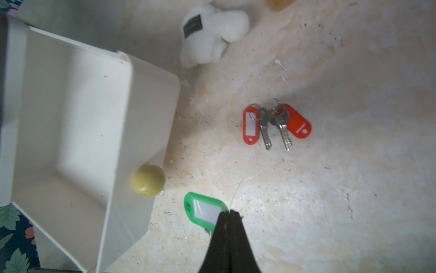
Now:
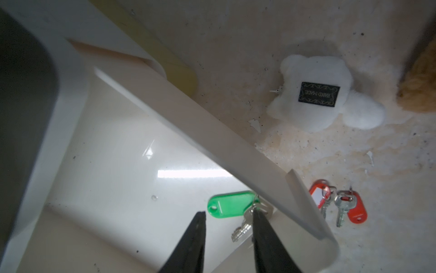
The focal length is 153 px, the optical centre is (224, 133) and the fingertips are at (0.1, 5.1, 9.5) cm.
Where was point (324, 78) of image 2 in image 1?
[190, 15]
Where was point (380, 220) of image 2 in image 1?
[329, 124]
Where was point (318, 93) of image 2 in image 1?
[190, 26]
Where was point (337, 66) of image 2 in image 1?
[198, 5]
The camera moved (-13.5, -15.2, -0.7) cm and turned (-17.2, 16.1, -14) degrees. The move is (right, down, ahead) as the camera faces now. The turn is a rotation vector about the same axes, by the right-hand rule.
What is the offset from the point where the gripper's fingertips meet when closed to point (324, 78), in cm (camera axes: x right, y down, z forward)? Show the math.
Same point in image 1: (190, 15)
Lens distortion: small
Without the rotation = (190, 15) rotated by (17.2, -16.1, 14) degrees = (170, -120)
Shift in y = -120 - 78 = -198 px
Pixels from centre = -120 - 133 = -253 px
Depth = (focal length * move down - pixels from centre * move ahead) / shift = (153 * (-15.2) - (-253) * (-0.7)) / (-198) = (-2325.6 - 177.1) / (-198) = -2502.7 / (-198) = 12.6 cm
Right of the camera ≈ 8.2 cm
Down from the camera ≈ -4.2 cm
From the fingertips = (right, down, depth) - fingertips = (8.2, -4.2, 12.6) - (0.1, 5.1, 9.5) = (8.1, -9.3, 3.1) cm
Between the fingers? no
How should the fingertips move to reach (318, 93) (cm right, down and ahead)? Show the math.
Same point in image 1: (190, 26)
Lens distortion: small
Without the rotation = (190, 26) rotated by (17.2, -16.1, 14) degrees = (167, -98)
Shift in y = -98 - 93 = -191 px
Pixels from centre = -98 - 133 = -231 px
Depth = (focal length * move down - pixels from centre * move ahead) / shift = (153 * (-15.2) - (-231) * (-0.7)) / (-191) = (-2325.6 - 161.7) / (-191) = -2487.3 / (-191) = 13.0 cm
Right of the camera ≈ 8.0 cm
Down from the camera ≈ -3.1 cm
From the fingertips = (right, down, depth) - fingertips = (8.0, -3.1, 13.0) - (0.1, 5.1, 9.5) = (7.9, -8.2, 3.5) cm
Between the fingers? no
